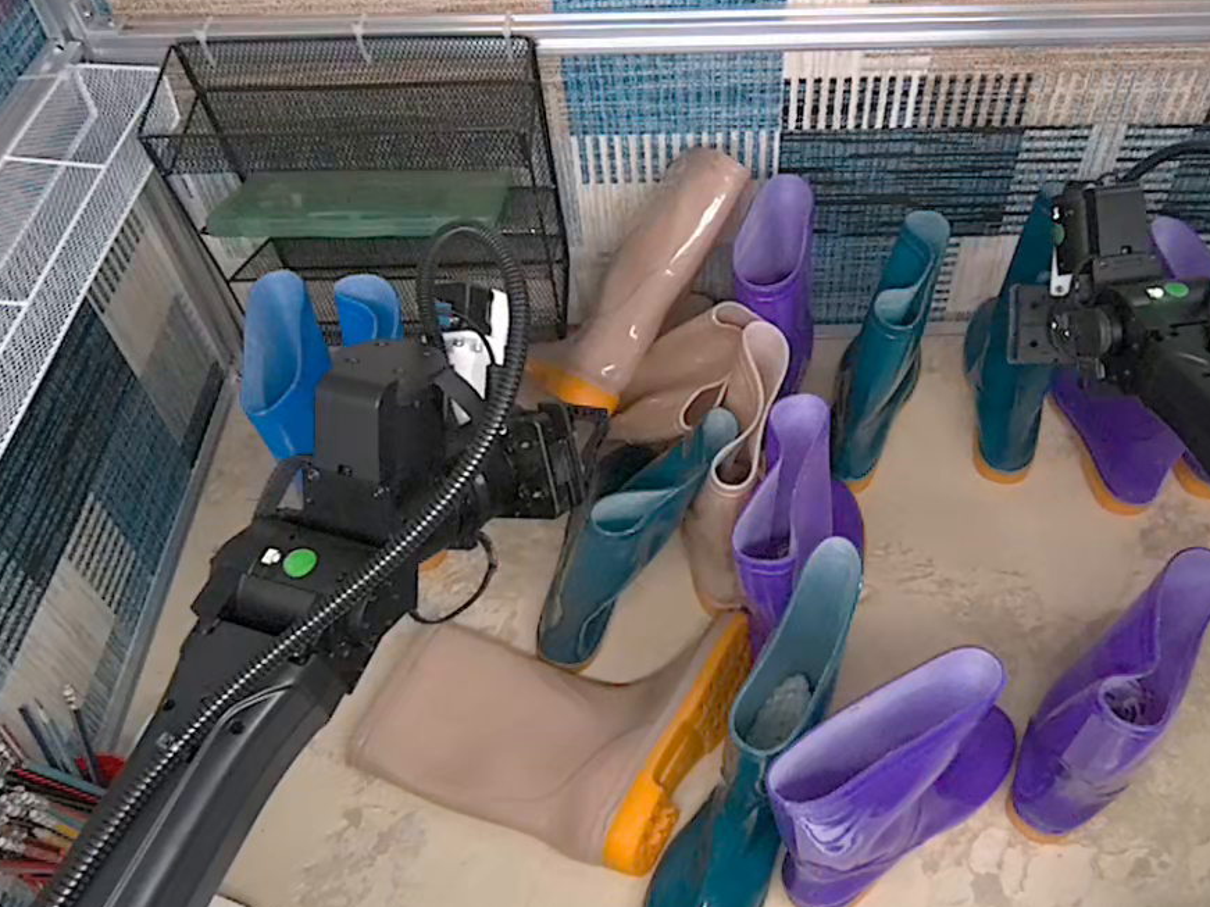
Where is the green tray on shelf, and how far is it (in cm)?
(257, 204), 100.5 cm
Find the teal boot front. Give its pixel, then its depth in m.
(713, 884), 0.792 m
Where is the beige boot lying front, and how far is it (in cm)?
(571, 766), 86.1 cm
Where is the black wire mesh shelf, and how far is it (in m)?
(425, 167), 1.097 m
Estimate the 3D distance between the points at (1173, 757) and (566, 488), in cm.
60.9
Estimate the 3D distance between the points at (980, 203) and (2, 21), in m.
0.931
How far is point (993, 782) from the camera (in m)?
0.879
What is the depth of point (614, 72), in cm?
101.9
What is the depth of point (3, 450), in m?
0.699
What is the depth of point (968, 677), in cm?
69.5
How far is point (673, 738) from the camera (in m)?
0.856
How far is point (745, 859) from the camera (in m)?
0.803
